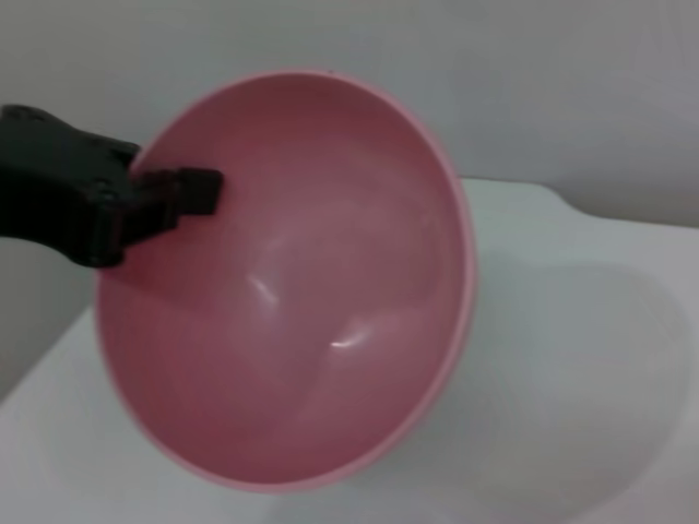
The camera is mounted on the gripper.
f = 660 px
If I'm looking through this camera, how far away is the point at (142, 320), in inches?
approx. 11.5 inches
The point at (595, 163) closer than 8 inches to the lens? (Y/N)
N
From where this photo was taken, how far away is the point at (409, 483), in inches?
approx. 12.9 inches
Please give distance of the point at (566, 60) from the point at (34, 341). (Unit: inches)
approx. 24.5 inches
